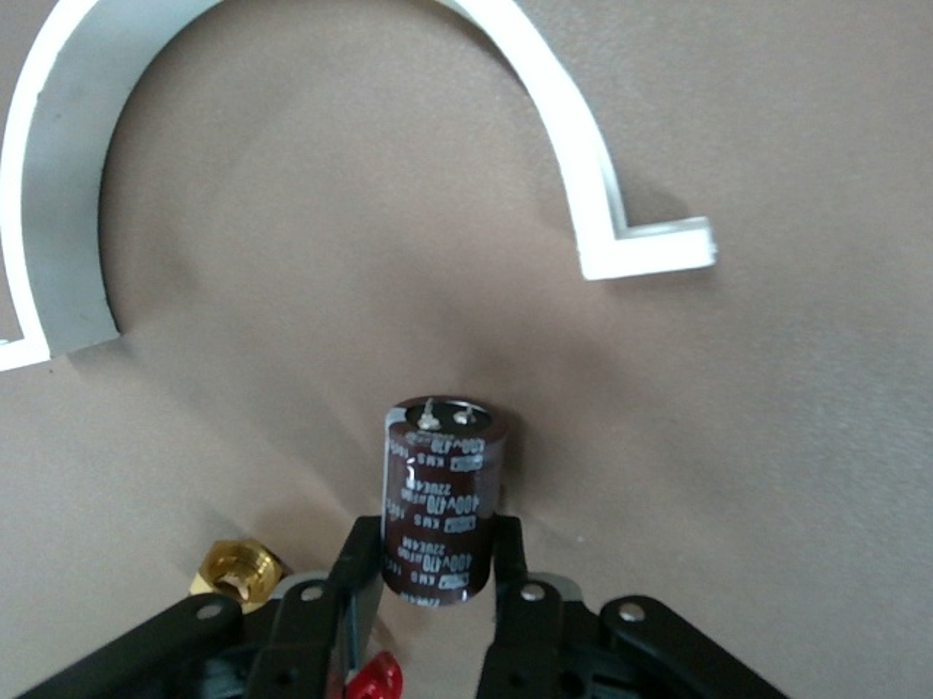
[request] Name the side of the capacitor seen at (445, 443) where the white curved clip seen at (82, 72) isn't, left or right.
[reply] right
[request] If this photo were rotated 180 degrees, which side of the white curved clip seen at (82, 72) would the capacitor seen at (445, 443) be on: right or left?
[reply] left
